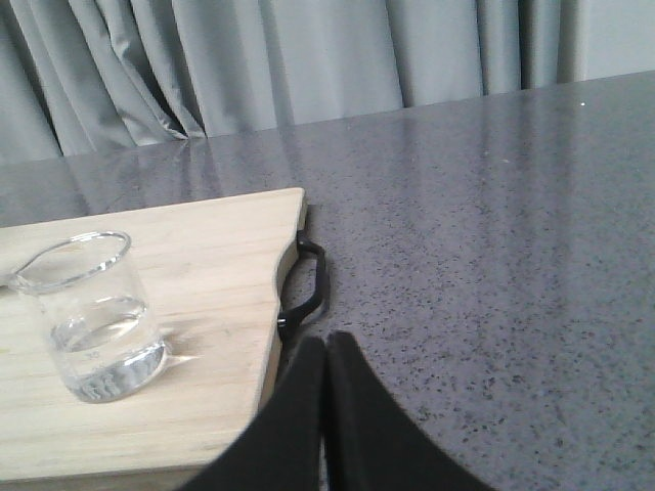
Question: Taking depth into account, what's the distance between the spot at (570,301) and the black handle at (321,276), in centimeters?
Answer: 13.7 cm

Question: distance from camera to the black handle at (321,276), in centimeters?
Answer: 30.3 cm

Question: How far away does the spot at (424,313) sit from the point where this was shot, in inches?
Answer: 10.7 in

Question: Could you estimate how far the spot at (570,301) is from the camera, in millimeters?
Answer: 262 mm

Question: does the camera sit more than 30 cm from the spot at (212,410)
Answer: no

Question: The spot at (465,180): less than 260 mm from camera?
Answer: no

